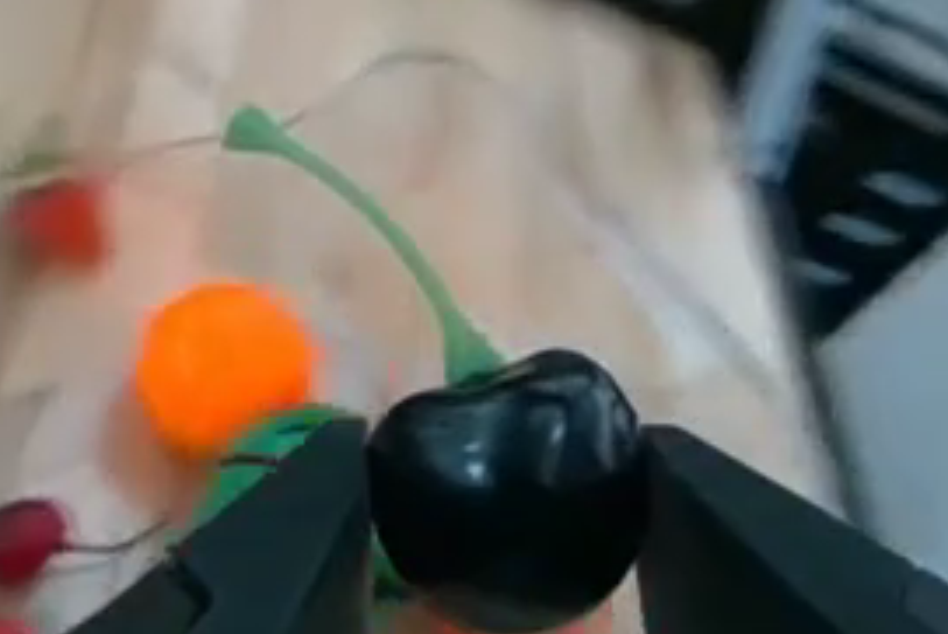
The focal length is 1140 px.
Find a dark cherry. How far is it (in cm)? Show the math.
Pixel: (501, 453)
Opposite edges: (474, 375), (557, 624)
Span in pixels = √((557 − 474)² + (624 − 375)²) = 262 px
Actual span ≈ 2.3 cm
Depth = focal length × actual span / span in pixels = 1140 × 2.3 / 262 = 10.0 cm
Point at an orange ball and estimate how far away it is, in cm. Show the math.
Pixel: (229, 355)
Opposite edges: (142, 409), (295, 317)
Span in pixels = √((295 − 142)² + (409 − 317)²) = 179 px
Actual span ≈ 5.0 cm
Depth = focal length × actual span / span in pixels = 1140 × 5.0 / 179 = 31.8 cm
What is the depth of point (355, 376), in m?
0.384
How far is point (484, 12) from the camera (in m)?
0.588
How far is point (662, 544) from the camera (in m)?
0.094
